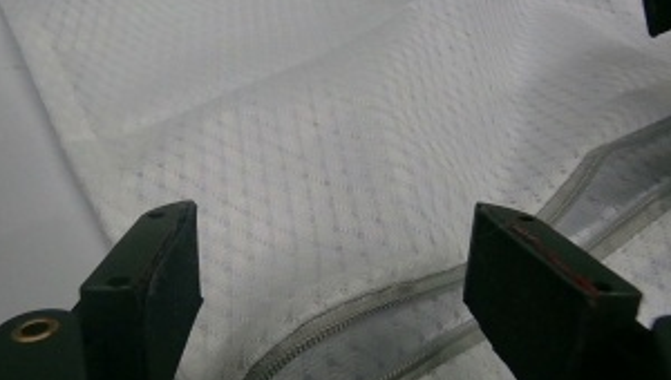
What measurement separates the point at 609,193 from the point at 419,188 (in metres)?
0.066

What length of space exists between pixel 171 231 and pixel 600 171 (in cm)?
15.6

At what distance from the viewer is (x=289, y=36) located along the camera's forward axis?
0.706 feet

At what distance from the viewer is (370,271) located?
5.41 inches

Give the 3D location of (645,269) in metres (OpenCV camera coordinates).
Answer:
(0.091, 0.024, 0.152)

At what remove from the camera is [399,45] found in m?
0.217

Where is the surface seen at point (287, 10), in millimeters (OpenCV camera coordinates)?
(-23, -85, 231)

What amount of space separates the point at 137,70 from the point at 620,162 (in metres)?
0.184

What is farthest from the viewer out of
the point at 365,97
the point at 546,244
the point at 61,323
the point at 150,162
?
the point at 365,97

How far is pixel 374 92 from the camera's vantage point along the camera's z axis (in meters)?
0.192

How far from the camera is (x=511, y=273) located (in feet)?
0.280

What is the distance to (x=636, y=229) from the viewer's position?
16.3 centimetres

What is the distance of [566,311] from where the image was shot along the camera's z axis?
0.072 meters

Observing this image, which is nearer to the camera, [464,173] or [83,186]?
[83,186]

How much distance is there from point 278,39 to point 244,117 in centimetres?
5.8

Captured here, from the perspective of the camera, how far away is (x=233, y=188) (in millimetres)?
150

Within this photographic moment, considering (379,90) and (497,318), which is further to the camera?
(379,90)

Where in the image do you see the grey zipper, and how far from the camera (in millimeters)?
(439, 287), 138 millimeters
